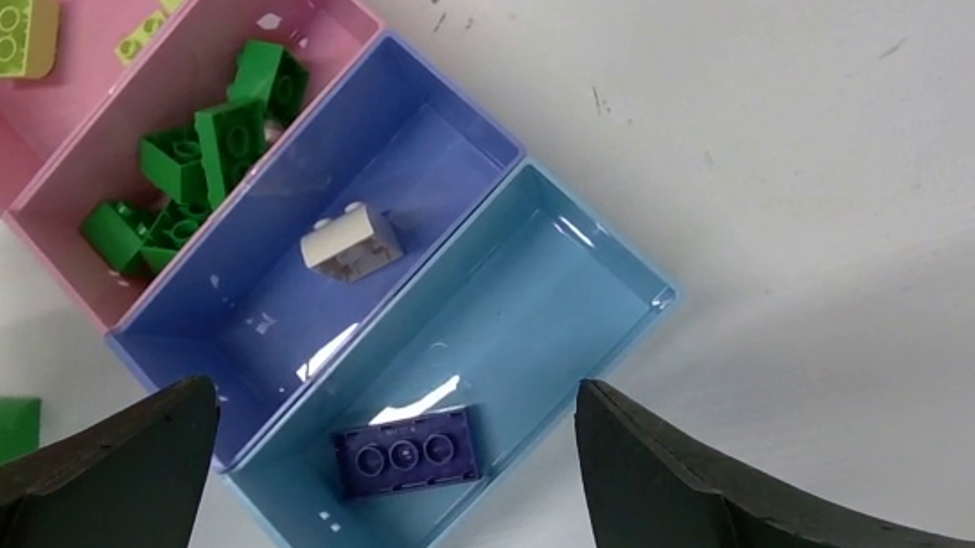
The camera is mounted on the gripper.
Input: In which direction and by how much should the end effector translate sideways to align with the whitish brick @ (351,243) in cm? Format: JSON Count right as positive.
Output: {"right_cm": -2.3}
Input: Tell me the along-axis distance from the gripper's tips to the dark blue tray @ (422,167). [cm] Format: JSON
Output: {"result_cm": 18.1}
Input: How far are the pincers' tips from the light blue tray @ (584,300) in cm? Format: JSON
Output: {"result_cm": 18.0}
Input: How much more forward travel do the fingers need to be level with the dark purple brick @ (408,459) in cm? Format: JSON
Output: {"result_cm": 6.8}
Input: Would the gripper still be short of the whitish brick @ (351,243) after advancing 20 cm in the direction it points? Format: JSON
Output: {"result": false}
